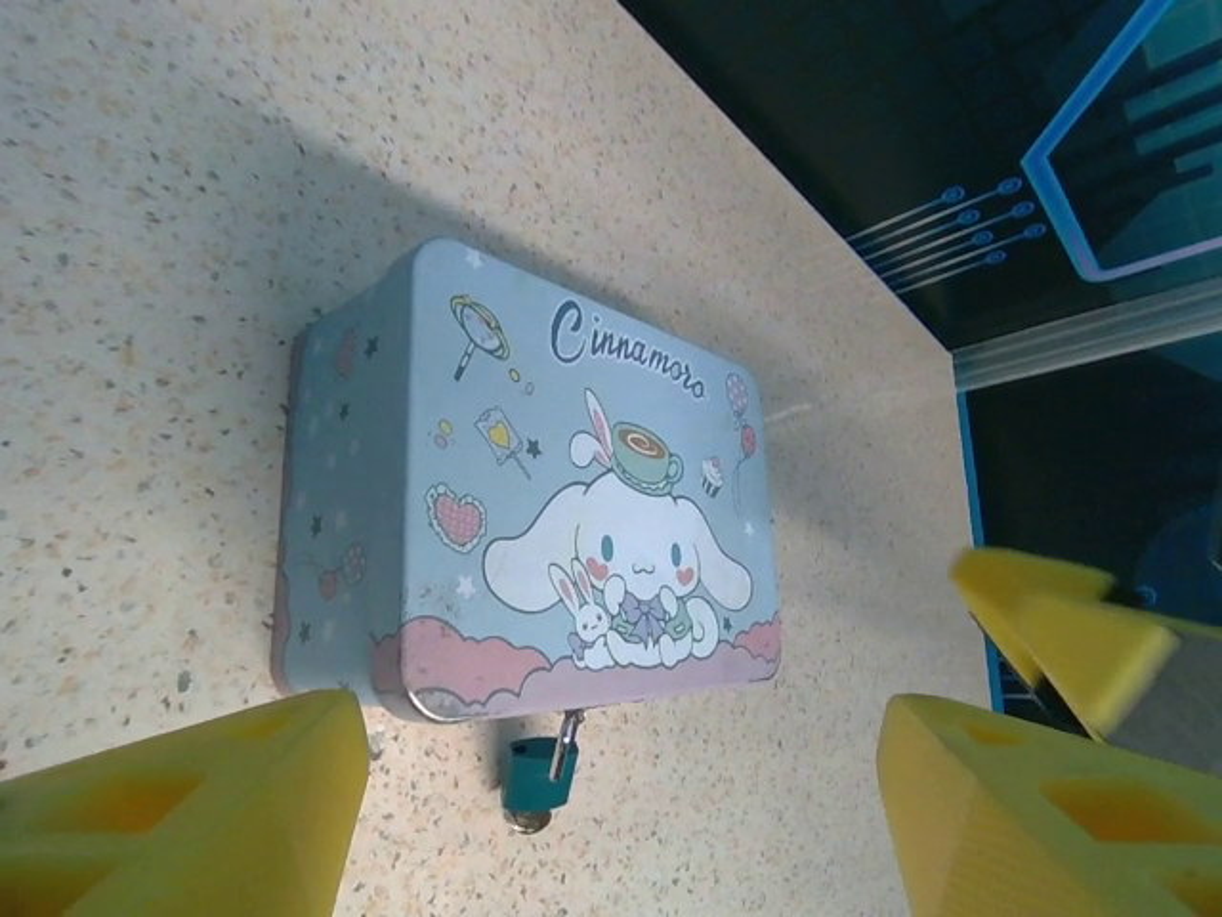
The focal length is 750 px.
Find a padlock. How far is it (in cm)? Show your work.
Position in the image: (539, 774)
Opposite edges: (507, 765), (573, 774)
Size in pixels = sqrt((573 - 507)^2 + (774 - 765)^2) = 67 px
Real size ≈ 2.4 cm
Depth = focal length * real size / size in pixels = 750 * 2.4 / 67 = 26.9 cm
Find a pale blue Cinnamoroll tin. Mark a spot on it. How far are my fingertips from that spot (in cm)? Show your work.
Where the fingertips would meet: at (621, 730), depth ≈ 9.3 cm
Pale blue Cinnamoroll tin: at (535, 516), depth ≈ 21.0 cm
Ahead = object depth - fingertip depth = 21.0 - 9.3 = 11.7 cm
Right of the fingertips ≈ -2.2 cm
Down from the fingertips ≈ -1.8 cm
Distance = sqrt(ahead^2 + right^2 + down^2) = sqrt(11.7^2 + (-2.2)^2 + (-1.8)^2) = 12.0 cm
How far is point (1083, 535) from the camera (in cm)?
74.7
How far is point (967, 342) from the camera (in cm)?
83.8
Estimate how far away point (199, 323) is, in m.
0.226
